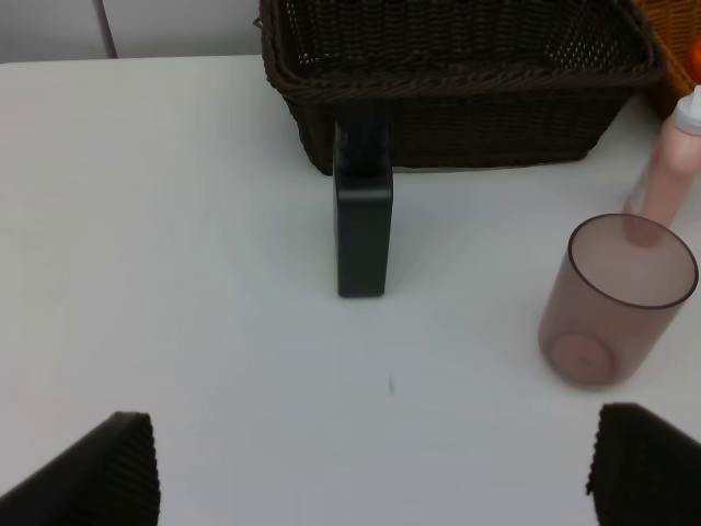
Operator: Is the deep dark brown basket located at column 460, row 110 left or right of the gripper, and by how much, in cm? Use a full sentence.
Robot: The lateral offset of the deep dark brown basket located at column 460, row 110 from the gripper fingertips is 7.4 cm right.
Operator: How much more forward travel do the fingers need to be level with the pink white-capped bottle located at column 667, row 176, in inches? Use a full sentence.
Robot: The pink white-capped bottle located at column 667, row 176 lies ahead of the gripper tips, along the gripper axis, by 13.2 in.
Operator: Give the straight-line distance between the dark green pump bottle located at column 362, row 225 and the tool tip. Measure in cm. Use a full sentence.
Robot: The separation between the fingertips and the dark green pump bottle located at column 362, row 225 measures 28.4 cm.
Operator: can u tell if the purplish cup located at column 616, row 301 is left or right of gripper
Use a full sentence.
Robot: The lateral correction needed for the purplish cup located at column 616, row 301 is to the right.
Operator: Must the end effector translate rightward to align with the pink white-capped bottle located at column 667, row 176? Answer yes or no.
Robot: yes
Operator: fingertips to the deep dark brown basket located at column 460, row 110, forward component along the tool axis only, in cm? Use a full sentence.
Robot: Along the tool axis, the deep dark brown basket located at column 460, row 110 sits beyond the tool tip by 38.9 cm.
